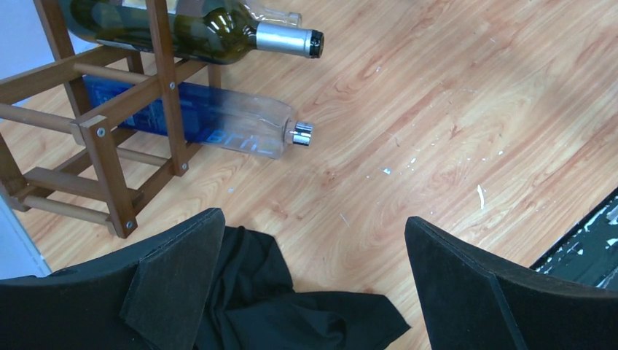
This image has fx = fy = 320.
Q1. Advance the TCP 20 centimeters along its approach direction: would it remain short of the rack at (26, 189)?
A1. no

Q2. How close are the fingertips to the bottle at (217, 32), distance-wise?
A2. ~26.3 centimeters

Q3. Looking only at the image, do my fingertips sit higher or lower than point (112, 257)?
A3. higher

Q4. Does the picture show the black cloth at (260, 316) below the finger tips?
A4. yes

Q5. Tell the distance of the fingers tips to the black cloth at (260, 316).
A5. ~27.5 centimeters

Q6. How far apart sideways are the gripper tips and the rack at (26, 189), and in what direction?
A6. 29.6 centimeters left

